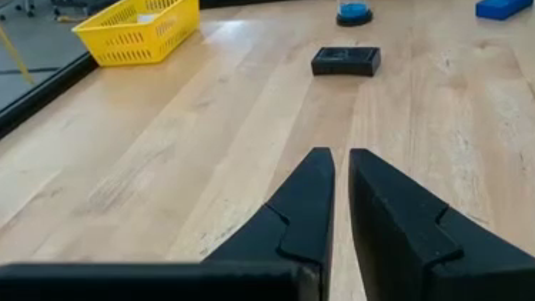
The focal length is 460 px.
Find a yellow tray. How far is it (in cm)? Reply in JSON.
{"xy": [134, 33], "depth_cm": 54.0}
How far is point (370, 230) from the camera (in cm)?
8.4
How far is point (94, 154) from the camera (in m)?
0.39
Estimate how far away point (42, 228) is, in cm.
31.6
